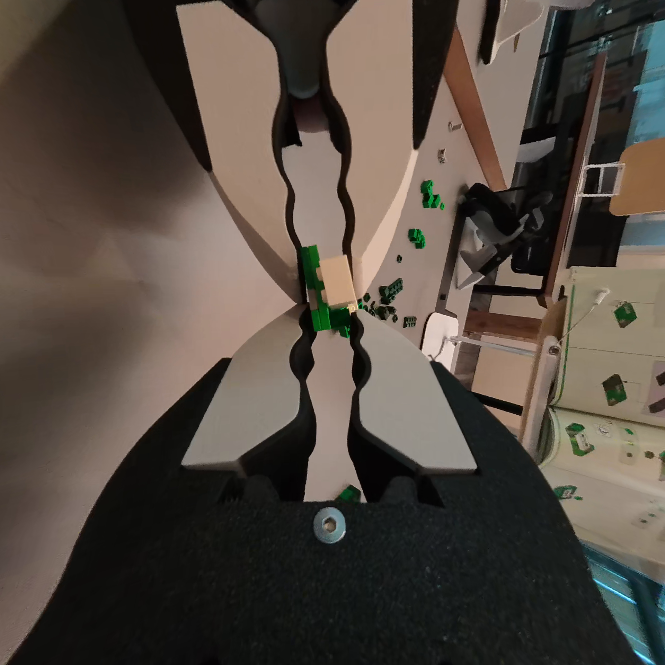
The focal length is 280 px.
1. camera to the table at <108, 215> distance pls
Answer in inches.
5 in.
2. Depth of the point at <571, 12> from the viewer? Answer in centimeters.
Around 313 cm.
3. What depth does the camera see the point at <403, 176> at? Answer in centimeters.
The camera is 10 cm from the point at <403, 176>.
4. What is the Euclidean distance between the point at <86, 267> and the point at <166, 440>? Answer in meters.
Around 0.12 m, point to point.
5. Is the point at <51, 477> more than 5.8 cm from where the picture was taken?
Yes.
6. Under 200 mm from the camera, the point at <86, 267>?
Yes.
